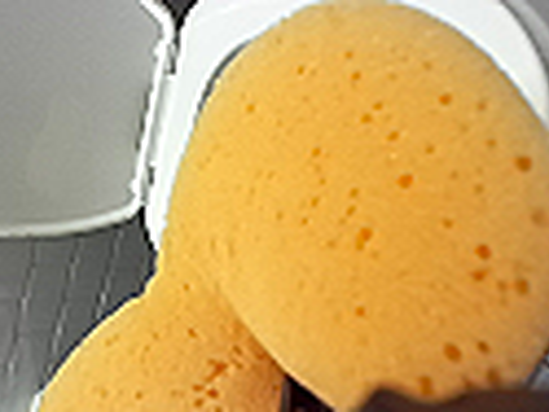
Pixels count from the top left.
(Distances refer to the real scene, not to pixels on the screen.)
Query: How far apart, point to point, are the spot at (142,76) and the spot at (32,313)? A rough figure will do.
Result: 59 centimeters
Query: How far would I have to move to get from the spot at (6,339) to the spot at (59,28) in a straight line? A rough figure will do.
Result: 65 centimeters
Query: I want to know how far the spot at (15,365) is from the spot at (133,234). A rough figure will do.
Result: 37 centimeters
